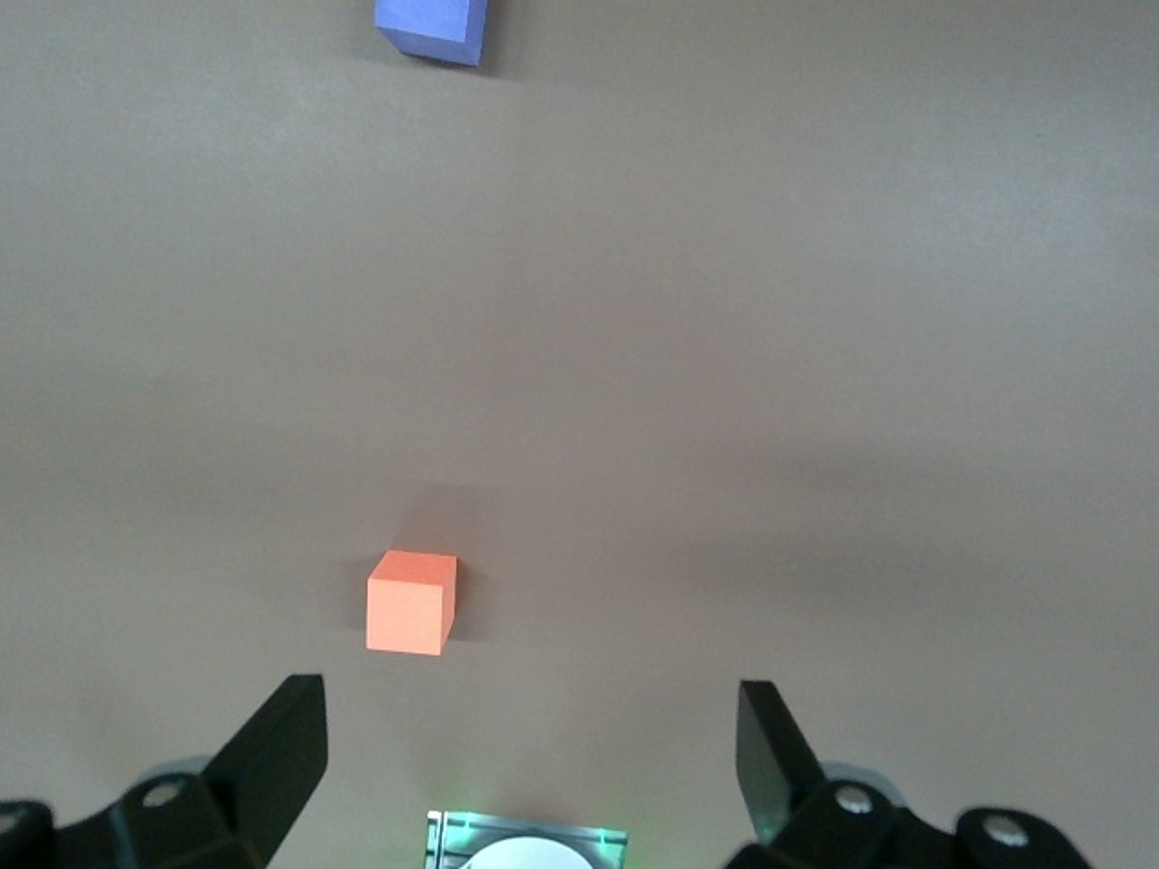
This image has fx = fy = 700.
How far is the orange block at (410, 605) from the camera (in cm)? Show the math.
Real size ≈ 8.2 cm
Endpoints: (406, 652), (415, 552)
Size in pixels = √((415 - 406)² + (652 - 552)²) = 100 px
Distance = focal length · real size / size in pixels = 700 · 8.2 / 100 = 57.4 cm
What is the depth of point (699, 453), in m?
0.585
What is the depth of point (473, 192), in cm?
53.4
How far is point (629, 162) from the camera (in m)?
0.528
